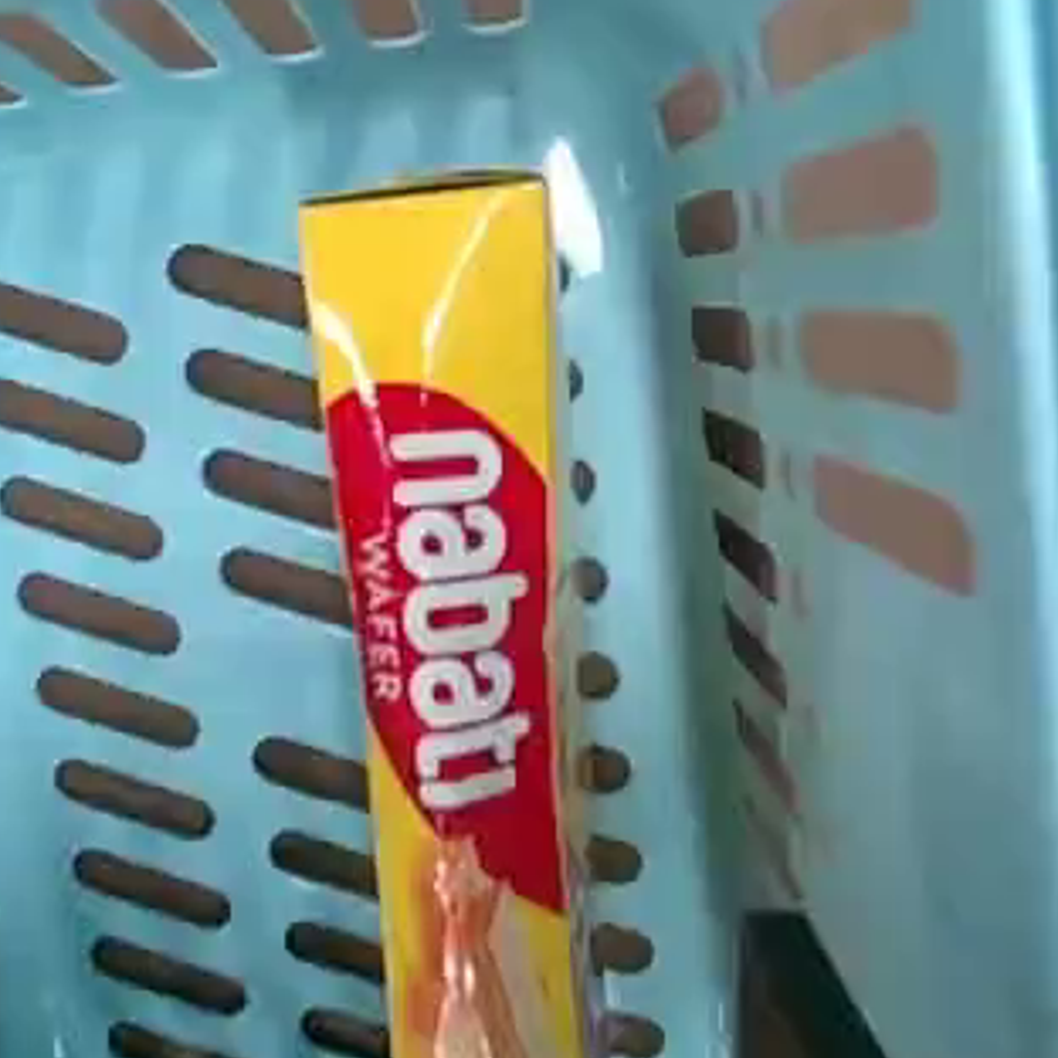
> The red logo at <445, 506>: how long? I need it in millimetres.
72
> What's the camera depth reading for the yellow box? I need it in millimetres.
183
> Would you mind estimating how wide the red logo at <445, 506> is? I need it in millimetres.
27
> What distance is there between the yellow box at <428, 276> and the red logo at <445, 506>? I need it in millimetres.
32
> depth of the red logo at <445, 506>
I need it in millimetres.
186
